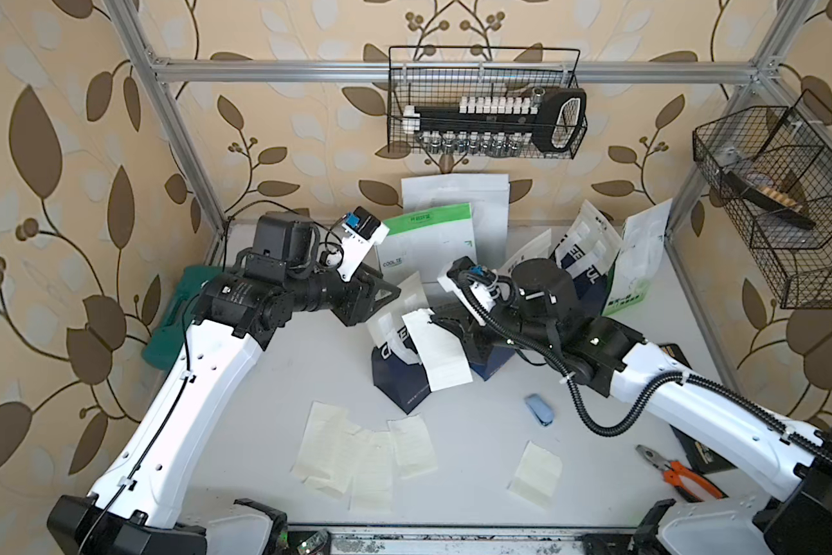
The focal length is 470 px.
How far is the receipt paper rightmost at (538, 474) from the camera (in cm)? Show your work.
Physical size ≈ 9.0 cm
Edges: (527, 498), (549, 451)
Size in pixels = sqrt((549 - 527)^2 + (498 - 451)^2) = 52 px
Distance from the camera = focal length * physical size / size in pixels = 470 * 9.0 / 52 = 81.3 cm
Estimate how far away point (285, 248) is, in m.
0.535
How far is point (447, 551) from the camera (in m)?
0.765
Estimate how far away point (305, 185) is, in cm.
118.4
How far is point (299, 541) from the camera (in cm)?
75.8
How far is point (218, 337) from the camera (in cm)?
46.7
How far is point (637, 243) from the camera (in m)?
0.929
